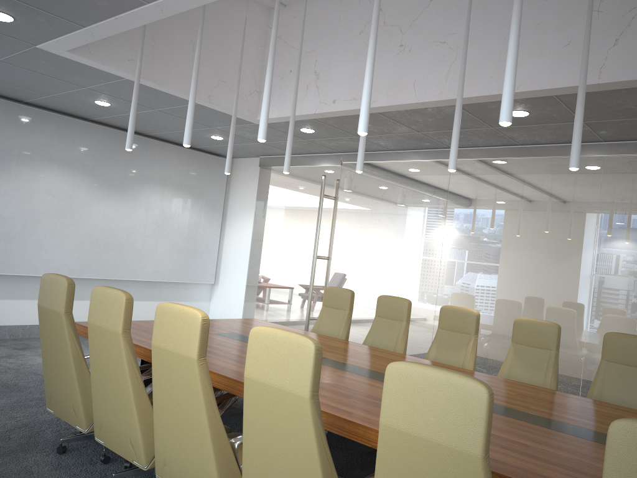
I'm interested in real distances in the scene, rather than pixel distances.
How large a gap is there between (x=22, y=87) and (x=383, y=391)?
699cm

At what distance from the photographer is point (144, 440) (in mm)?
3537

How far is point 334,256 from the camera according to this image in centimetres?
912

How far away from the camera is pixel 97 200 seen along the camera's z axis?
8.95 metres

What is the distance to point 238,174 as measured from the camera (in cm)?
1093

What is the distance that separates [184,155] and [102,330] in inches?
274

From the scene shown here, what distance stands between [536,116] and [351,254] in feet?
12.6

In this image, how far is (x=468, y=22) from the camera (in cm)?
480

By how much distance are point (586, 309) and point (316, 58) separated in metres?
4.47

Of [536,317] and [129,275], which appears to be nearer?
[536,317]

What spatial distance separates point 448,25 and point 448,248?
3196mm

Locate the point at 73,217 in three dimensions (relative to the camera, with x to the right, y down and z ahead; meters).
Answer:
(-3.84, -0.34, 8.66)

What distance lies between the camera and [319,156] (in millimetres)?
9519

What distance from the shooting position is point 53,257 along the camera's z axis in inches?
333

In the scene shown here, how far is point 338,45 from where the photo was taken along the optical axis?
6616 millimetres

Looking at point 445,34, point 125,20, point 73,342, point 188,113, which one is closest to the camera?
point 73,342

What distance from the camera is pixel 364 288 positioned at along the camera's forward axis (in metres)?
8.67

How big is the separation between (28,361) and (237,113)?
4152 mm

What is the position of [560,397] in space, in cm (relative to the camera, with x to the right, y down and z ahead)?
(187, 122, 427)

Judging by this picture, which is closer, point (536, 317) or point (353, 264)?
point (536, 317)

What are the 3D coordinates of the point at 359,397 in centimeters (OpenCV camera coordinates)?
(26, 102, 355)

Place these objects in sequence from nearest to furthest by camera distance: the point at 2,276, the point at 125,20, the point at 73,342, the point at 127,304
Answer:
1. the point at 127,304
2. the point at 73,342
3. the point at 125,20
4. the point at 2,276

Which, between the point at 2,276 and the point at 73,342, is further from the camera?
the point at 2,276
